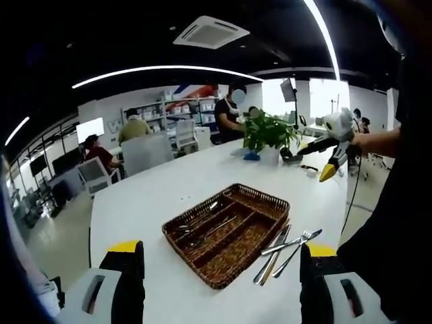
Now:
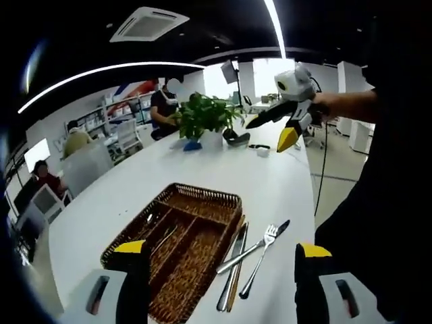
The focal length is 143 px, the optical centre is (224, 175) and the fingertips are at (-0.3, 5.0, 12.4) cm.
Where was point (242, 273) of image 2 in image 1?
[279, 259]
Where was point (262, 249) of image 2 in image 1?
[297, 245]
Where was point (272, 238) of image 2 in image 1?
[306, 239]
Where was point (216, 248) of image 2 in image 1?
[264, 236]
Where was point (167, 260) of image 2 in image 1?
[225, 238]
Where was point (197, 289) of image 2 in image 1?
[243, 263]
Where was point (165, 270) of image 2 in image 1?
[221, 245]
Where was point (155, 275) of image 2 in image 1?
[212, 247]
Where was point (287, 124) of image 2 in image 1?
[329, 160]
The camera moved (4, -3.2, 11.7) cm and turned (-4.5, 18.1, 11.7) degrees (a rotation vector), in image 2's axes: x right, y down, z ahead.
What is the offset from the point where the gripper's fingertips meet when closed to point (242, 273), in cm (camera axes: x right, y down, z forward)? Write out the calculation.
Match in image 1: (279, 259)
Lens distortion: too large to triangulate
Depth by eye ≈ 24.0 cm
Right of the camera ≈ 3.7 cm
Down from the camera ≈ 19.9 cm
Offset = (right, down, depth) − fingertips = (3.7, 19.9, 24.0) − (-0.3, 5.0, 12.4) = (4.0, 14.9, 11.6) cm
Between the fingers? no
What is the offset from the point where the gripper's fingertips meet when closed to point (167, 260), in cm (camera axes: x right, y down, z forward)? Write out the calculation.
Match in image 1: (225, 238)
Lens distortion: too large to triangulate
Depth by eye ≈ 24.4 cm
Right of the camera ≈ -11.8 cm
Down from the camera ≈ 17.6 cm
Offset = (right, down, depth) − fingertips = (-11.8, 17.6, 24.4) − (-0.3, 5.0, 12.4) = (-11.5, 12.6, 12.0) cm
Between the fingers? no
